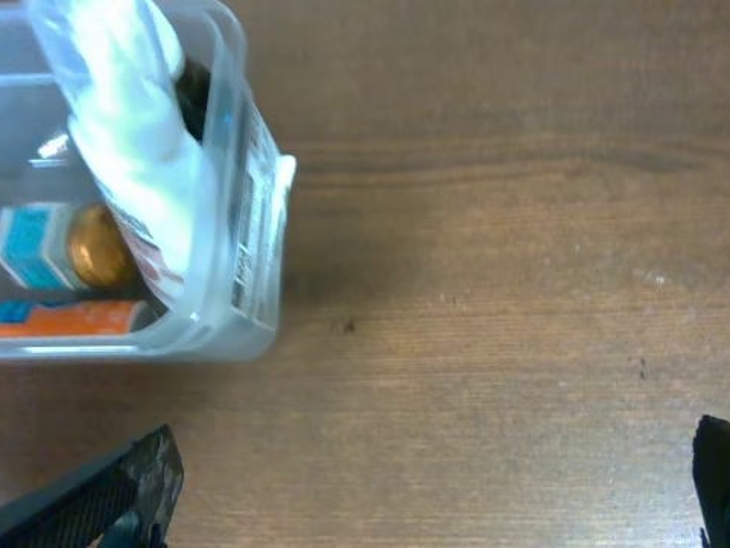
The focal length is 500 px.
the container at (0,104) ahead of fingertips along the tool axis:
16.8 centimetres
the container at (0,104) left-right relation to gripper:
Left
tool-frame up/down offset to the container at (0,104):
4.8 centimetres up
